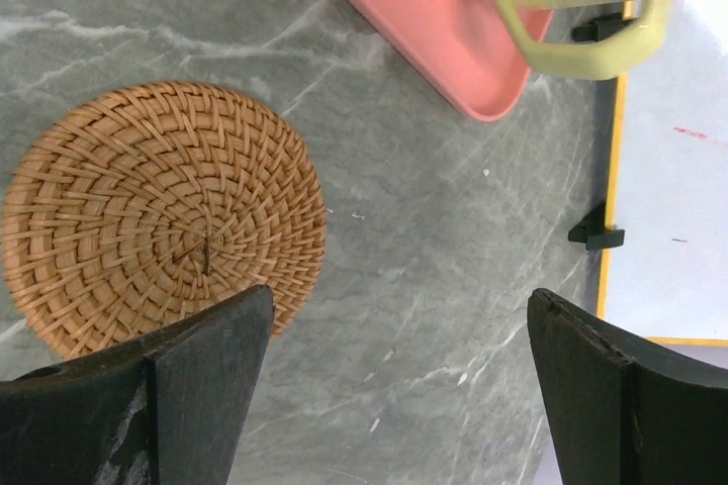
how far ahead along the gripper direction is the woven coaster located at (166, 207)
Roughly is fine.

Approximately 12 millimetres

closest to fingertips? the pink tray located at (448, 34) / the whiteboard located at (719, 273)

The pink tray

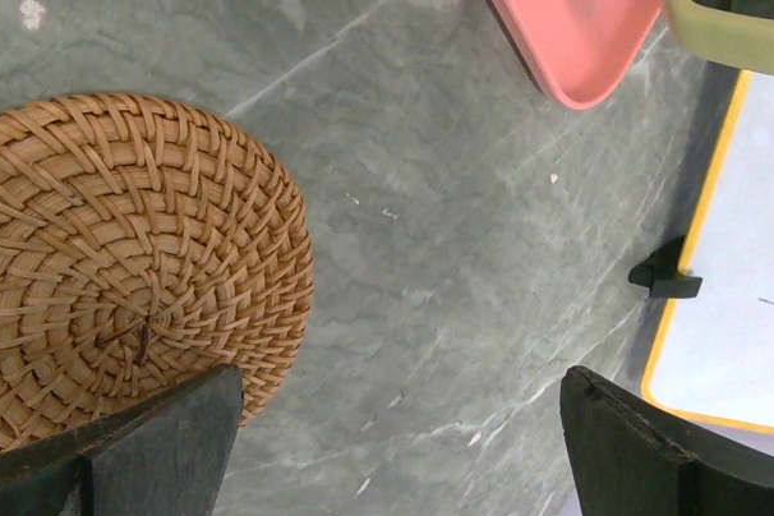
how far ahead along the gripper direction is the pink tray located at (577, 37)
Roughly is fine.

Approximately 128 millimetres

